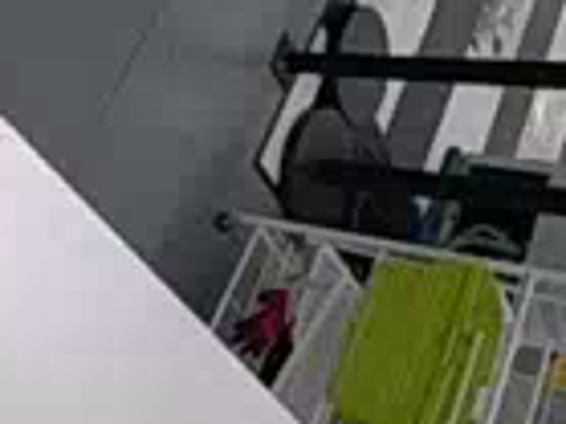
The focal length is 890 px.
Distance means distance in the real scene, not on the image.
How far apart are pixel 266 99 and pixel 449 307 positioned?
66.9cm

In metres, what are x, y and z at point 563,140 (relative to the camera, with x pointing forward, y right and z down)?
(4.184, 1.224, -0.327)

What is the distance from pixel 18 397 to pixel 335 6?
6.522 feet

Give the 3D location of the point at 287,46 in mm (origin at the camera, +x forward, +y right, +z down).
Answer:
(2063, 3, -385)

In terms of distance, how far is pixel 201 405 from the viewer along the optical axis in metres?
0.468

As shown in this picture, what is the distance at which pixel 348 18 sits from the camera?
2224 mm

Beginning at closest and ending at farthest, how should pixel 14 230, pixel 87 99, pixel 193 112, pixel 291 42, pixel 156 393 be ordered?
pixel 14 230
pixel 156 393
pixel 87 99
pixel 193 112
pixel 291 42

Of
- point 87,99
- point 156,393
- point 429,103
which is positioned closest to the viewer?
point 156,393

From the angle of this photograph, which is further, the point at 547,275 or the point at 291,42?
the point at 291,42

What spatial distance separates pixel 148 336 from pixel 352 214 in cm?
191.4

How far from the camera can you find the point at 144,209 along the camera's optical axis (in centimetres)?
169.7

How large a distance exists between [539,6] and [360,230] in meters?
1.767

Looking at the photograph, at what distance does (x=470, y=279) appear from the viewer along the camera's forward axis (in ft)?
5.300

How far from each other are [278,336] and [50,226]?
1.577m

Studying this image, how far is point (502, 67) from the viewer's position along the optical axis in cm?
181.8

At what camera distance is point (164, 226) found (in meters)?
1.755

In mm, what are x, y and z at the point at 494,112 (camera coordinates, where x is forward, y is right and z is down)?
(3399, 757, -373)

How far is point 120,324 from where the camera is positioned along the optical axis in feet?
1.308

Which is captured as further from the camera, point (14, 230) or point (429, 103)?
point (429, 103)

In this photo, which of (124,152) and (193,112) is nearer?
(124,152)

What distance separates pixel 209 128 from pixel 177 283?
329 millimetres

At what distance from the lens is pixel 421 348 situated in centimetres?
158.3

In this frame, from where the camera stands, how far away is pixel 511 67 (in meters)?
1.815
